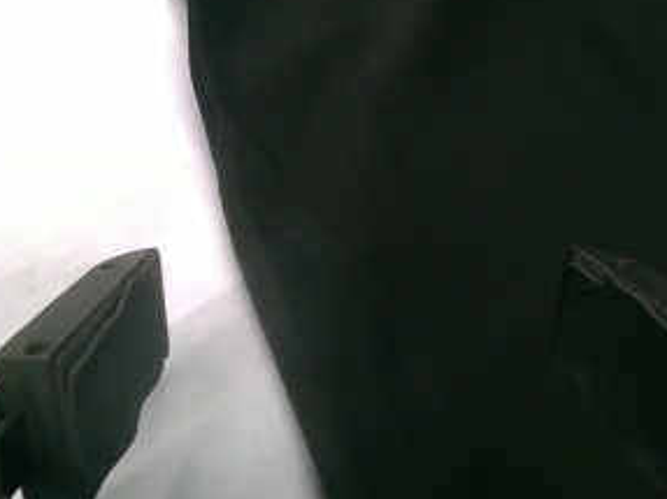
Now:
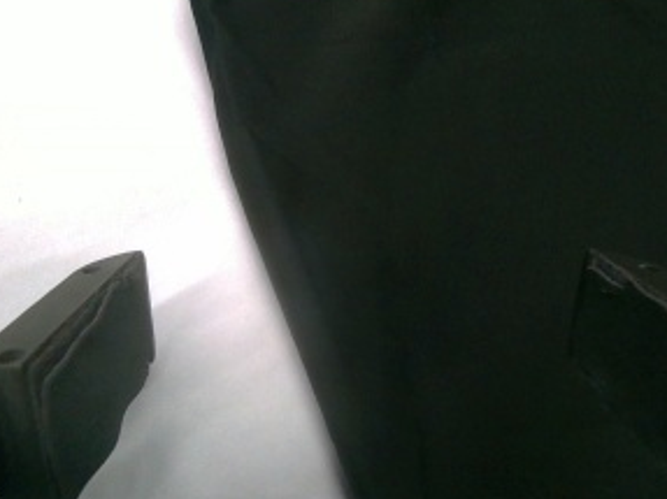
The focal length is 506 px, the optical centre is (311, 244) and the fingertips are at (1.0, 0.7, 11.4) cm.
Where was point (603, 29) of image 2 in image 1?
[600, 90]
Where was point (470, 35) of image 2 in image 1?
[469, 105]
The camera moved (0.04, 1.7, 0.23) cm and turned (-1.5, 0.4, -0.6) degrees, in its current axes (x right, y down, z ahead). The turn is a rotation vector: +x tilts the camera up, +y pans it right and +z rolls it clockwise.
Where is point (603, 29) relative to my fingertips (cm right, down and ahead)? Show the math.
Match in image 1: (600, 90)
Lens distortion: small
Without the rotation = (600, 90) rotated by (1.5, -0.4, 0.6) degrees = (599, 79)
Disparity in y = 79 - 29 = 50 px
Pixels from centre = 79 - 244 = -165 px
Depth = (focal length * move down - pixels from centre * move ahead) / disparity = (506 * 1.7 - (-165) * 0.23) / 50 = (860.2 - (-37.95)) / 50 = 898.15 / 50 = 18.0 cm
Right of the camera: about 10.5 cm
Down from the camera: about -7.8 cm
From the fingertips = (right, down, depth) - fingertips = (10.5, -7.8, 18.0) - (1.0, 0.7, 11.4) = (9.5, -8.5, 6.6) cm
Between the fingers? no
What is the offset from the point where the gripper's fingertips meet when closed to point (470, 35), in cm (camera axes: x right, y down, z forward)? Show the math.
Match in image 1: (469, 105)
Lens distortion: small
Without the rotation = (469, 105) rotated by (1.5, -0.4, 0.6) degrees = (468, 93)
Disparity in y = 93 - 35 = 58 px
Pixels from centre = 93 - 244 = -151 px
Depth = (focal length * move down - pixels from centre * move ahead) / disparity = (506 * 1.7 - (-151) * 0.23) / 58 = (860.2 - (-34.73)) / 58 = 894.93 / 58 = 15.4 cm
Right of the camera = (x - centre x) * depth / focal length = (470 - 311) * 15.4 / 506 = 4.8 cm
Down from the camera = (y - centre y) * depth / focal length = (35 - 244) * 15.4 / 506 = -6.4 cm
From the fingertips = (right, down, depth) - fingertips = (4.8, -6.4, 15.4) - (1.0, 0.7, 11.4) = (3.8, -7.1, 4.0) cm
Between the fingers? no
